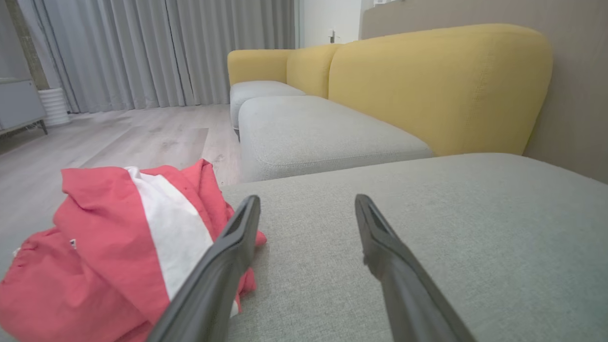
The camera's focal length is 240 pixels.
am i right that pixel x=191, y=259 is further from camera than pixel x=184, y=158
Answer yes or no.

No.

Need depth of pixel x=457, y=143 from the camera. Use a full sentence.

Pixel x=457, y=143 is at a depth of 28.7 inches.

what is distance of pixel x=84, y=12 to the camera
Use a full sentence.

The distance from the camera to pixel x=84, y=12 is 103.5 inches.

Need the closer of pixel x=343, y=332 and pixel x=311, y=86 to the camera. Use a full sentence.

From the camera's viewpoint, the closer of pixel x=343, y=332 and pixel x=311, y=86 is pixel x=343, y=332.

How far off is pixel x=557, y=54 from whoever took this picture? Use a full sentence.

From the lens, pixel x=557, y=54 is about 27.3 inches away.

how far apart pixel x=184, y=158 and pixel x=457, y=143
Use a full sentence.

The vector from pixel x=184, y=158 to pixel x=457, y=143 has a length of 57.8 inches.

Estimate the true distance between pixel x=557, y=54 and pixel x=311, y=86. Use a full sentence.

The segment joining pixel x=557, y=54 and pixel x=311, y=86 has a length of 55.0 inches.

